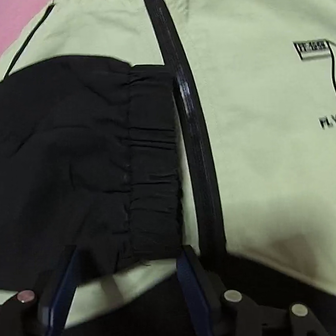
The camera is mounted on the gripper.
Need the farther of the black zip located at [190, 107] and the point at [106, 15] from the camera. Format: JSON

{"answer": "point at [106, 15]"}

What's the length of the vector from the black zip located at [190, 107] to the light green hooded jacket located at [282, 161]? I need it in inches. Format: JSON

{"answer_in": 2.2}

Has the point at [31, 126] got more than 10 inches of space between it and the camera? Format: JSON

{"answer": false}

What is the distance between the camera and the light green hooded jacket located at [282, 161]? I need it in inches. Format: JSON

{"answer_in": 4.3}

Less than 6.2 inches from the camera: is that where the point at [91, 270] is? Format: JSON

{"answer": true}

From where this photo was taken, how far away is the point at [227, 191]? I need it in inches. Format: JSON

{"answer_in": 4.5}

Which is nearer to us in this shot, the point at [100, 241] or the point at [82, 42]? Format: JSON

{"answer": "point at [100, 241]"}

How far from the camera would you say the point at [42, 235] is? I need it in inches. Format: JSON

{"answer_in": 5.0}

